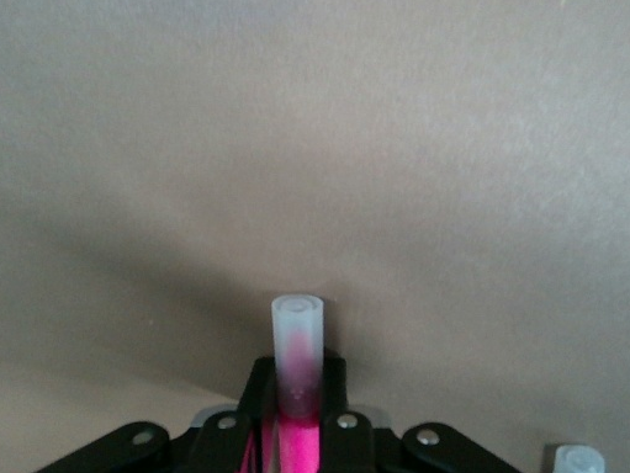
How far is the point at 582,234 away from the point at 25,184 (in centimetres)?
16.9

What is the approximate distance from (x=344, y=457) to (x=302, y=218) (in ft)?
0.224

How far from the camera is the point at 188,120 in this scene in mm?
136

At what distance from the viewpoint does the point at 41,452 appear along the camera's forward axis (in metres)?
0.172

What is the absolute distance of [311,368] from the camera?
14.5 centimetres

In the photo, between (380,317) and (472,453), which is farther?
(380,317)

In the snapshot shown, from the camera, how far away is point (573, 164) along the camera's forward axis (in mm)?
138

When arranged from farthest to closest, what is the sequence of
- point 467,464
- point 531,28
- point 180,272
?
point 180,272 → point 531,28 → point 467,464

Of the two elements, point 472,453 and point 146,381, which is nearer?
point 472,453

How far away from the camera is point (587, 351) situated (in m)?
0.157

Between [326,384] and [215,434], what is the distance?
3.9 cm

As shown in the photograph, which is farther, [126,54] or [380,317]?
[380,317]

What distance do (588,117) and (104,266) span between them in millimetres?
152

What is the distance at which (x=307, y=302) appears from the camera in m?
0.147

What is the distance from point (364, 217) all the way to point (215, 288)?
0.052 m

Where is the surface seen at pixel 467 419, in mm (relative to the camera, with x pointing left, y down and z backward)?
(-53, 64, -166)

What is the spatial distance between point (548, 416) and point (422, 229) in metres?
0.084

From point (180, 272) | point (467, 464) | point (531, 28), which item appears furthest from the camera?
point (180, 272)

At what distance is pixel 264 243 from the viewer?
0.147 m

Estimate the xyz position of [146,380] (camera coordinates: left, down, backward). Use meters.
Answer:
(0.057, 0.048, -0.163)

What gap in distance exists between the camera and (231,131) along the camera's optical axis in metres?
0.137

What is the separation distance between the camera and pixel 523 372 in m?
0.160

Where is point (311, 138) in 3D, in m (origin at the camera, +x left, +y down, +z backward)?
(0.001, -0.028, -0.137)
